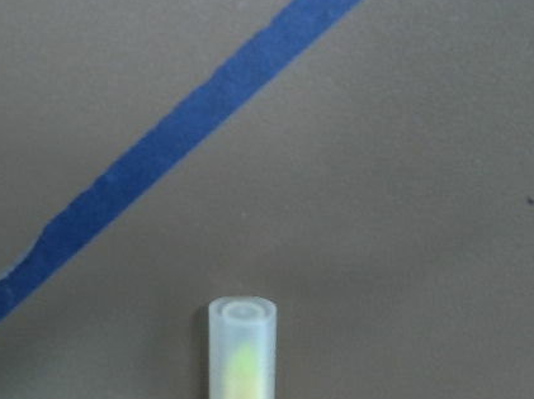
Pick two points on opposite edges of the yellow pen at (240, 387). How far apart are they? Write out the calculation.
True size ≈ 1.6 cm
Edges: (208, 387), (274, 387)
Size in pixels = 274 - 208 = 66 px
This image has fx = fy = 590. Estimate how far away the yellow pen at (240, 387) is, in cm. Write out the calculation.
Depth = focal length · true size / size in pixels = 590 · 1.6 / 66 = 14.3 cm
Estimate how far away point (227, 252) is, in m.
0.141
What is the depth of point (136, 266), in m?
0.143
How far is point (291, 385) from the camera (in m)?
0.147
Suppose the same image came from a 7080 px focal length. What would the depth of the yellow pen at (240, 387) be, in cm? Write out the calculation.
Depth = focal length · true size / size in pixels = 7080 · 1.6 / 66 = 171.6 cm
